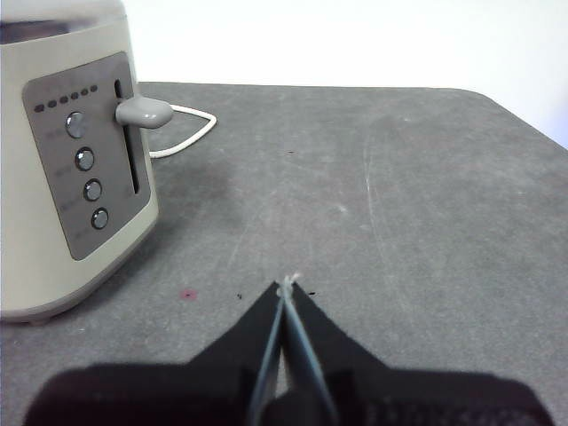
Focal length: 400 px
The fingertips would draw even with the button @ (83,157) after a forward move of 0.111 metres.
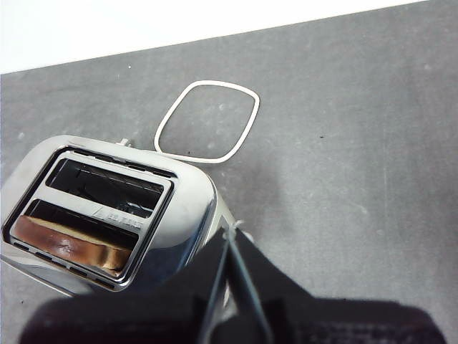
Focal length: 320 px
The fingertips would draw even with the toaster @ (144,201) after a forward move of 0.212 metres.
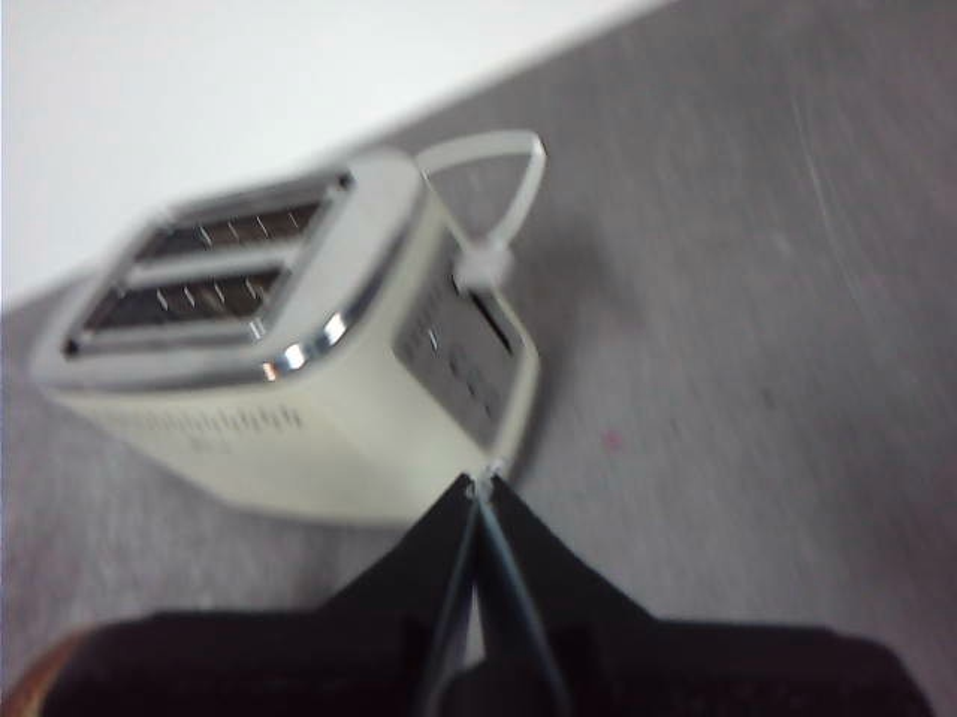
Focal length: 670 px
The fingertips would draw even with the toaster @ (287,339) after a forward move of 0.153 metres.
